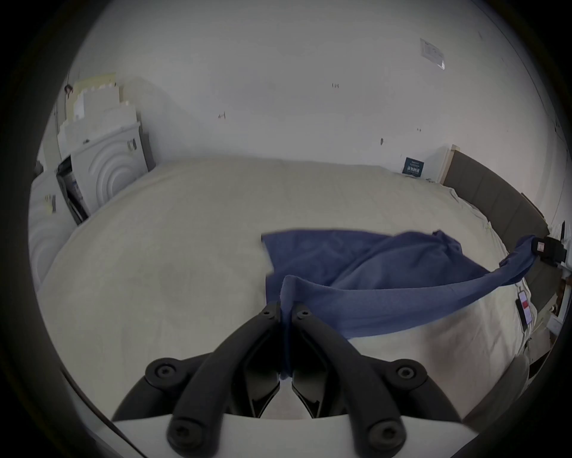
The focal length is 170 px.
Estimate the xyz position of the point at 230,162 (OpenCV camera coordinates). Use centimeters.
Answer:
(-29.0, -34.6, 80.7)

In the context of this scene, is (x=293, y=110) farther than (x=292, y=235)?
Yes

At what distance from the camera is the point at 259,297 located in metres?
0.27

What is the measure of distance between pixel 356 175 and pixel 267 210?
52.9 centimetres

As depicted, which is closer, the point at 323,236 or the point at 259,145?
the point at 323,236

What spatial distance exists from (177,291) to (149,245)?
0.579 feet

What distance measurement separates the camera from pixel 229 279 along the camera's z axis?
0.29m

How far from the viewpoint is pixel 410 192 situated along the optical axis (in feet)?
2.17

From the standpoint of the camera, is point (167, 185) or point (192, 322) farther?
point (167, 185)

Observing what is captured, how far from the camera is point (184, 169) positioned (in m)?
0.74

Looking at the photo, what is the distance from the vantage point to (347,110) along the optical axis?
767mm

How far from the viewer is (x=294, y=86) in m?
0.70

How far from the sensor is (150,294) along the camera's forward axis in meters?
0.24

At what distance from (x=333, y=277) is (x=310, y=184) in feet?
1.40

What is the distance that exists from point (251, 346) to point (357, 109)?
1.10 m

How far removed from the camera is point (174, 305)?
239mm

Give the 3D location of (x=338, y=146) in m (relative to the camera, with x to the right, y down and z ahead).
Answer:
(0.314, -0.497, 0.910)

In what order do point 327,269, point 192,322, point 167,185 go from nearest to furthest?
1. point 192,322
2. point 327,269
3. point 167,185

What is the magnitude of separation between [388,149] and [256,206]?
0.95 meters

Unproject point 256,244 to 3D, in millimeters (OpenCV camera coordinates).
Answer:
(-67, 34, 367)

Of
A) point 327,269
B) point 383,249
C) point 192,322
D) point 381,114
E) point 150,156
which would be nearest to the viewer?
point 192,322

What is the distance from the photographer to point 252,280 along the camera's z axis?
29.8 cm

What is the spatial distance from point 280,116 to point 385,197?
70.6 cm
